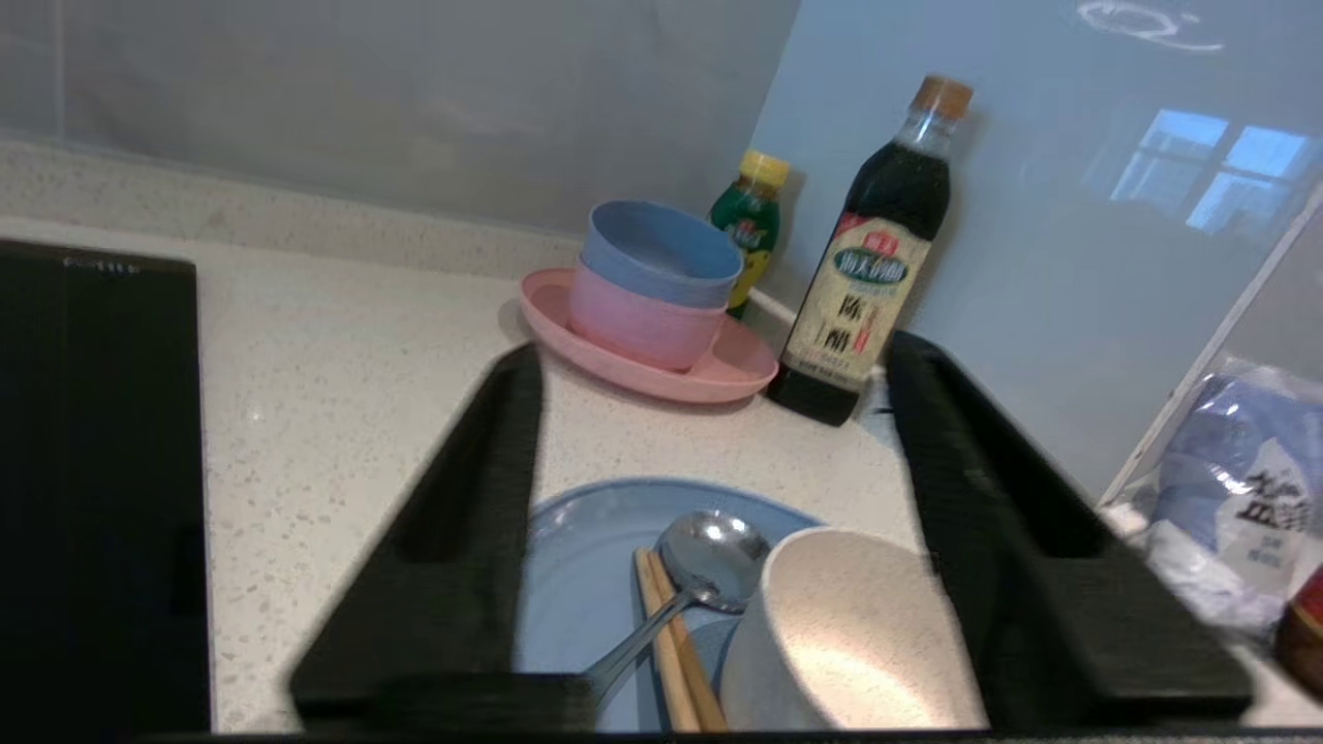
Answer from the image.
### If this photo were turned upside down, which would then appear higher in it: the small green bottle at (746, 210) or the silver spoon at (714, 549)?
the silver spoon

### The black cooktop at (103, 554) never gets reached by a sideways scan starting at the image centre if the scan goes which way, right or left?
right

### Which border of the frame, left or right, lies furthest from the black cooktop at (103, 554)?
right

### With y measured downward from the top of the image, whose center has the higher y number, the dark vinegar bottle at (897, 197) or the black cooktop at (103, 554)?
the black cooktop

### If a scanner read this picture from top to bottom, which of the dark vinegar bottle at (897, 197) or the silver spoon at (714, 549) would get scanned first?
the dark vinegar bottle

